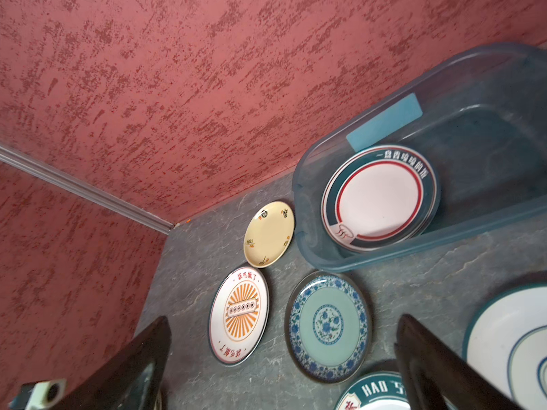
right or left: where does the matching plate at (383, 192) have to go to get to the plastic bin at (510, 131)?
A) right
B) left
=> A)
In this wrist-camera shot, is the small blue floral plate at (328, 316) to the right or the left of the plastic bin at (510, 131)?
A) left
B) right
=> A)
Suppose the gripper extends 270mm forward. Do the fingertips end up short of the point level with the small blue floral plate at (328, 316)?
A) No
B) Yes
=> A)
down or up in the image to bring the gripper closer to the plastic bin at (510, 131)?
A) down
B) up
=> B)
